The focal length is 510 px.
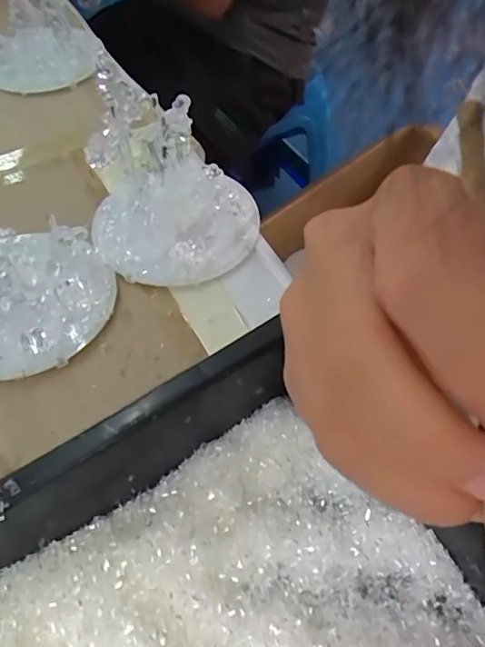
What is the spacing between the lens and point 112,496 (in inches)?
10.02

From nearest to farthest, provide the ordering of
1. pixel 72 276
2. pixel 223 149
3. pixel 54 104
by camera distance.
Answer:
pixel 72 276, pixel 54 104, pixel 223 149

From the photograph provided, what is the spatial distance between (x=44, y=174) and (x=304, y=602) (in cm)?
40.7

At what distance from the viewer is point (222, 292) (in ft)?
1.225

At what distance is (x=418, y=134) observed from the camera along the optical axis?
2.979 feet

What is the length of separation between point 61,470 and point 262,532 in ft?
0.356

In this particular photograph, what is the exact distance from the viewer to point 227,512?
0.848ft

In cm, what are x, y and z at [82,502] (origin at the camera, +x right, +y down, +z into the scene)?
(-7.8, 8.7, 24.8)

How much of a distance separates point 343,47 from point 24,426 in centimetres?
92.8

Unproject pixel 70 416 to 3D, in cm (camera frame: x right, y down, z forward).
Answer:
(-11.0, 5.9, 32.6)

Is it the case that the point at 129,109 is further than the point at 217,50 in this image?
No

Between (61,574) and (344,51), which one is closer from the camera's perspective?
(61,574)

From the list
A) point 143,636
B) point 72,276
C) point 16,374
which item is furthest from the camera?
point 72,276

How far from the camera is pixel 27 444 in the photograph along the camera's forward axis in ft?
1.032

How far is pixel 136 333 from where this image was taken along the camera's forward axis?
35.8 cm

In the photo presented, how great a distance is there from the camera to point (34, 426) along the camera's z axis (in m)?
0.319

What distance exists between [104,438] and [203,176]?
26.0cm

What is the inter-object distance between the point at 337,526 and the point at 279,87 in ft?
2.848

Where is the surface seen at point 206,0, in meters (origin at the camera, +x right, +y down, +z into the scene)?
(-0.052, -0.467, 0.738)

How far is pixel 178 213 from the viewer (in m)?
0.399

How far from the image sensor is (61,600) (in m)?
0.225

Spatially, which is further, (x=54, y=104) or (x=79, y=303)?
(x=54, y=104)
